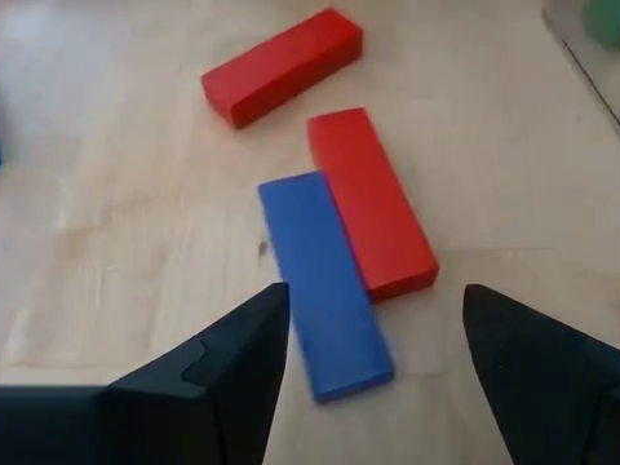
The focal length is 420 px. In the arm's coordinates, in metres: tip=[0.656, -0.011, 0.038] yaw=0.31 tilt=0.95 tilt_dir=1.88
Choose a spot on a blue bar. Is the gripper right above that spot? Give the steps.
Blue bar: pixel (324, 287)
Going straight down, the gripper lands at: (371, 334)
Error right in the picture ~ -0.014 m
Error up in the picture ~ 0.015 m
Picture right, in the arm's axes = (cos(yaw), sin(yaw)) = (cos(0.31), sin(0.31)) = (0.952, 0.305)
Picture up, in the arm's axes = (-sin(yaw), cos(yaw)) = (-0.305, 0.952)
Move = error right * picture right + error up * picture up = -0.014 * (0.952, 0.305) + 0.015 * (-0.305, 0.952) = (-0.018, 0.010) m
New position = tip + move = (0.656, -0.011) + (-0.018, 0.010) = (0.638, -0.001) m
Length of the move = sqrt((-0.018)**2 + 0.010**2) = 0.021 m
Lined up (within 0.02 m)? 0.021 >= 0.02, so no
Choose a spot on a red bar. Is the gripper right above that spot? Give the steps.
Red bar: pixel (372, 199)
Going straight down, the gripper lands at: (371, 334)
Error right in the picture ~ 0.001 m
Error up in the picture ~ 0.047 m
Picture right, in the arm's axes = (cos(yaw), sin(yaw)) = (cos(0.31), sin(0.31)) = (0.952, 0.305)
Picture up, in the arm's axes = (-sin(yaw), cos(yaw)) = (-0.305, 0.952)
Move = error right * picture right + error up * picture up = 0.001 * (0.952, 0.305) + 0.047 * (-0.305, 0.952) = (-0.013, 0.045) m
New position = tip + move = (0.656, -0.011) + (-0.013, 0.045) = (0.643, 0.034) m
Length of the move = sqrt((-0.013)**2 + 0.045**2) = 0.047 m
Lined up (within 0.02 m)? 0.047 >= 0.02, so no
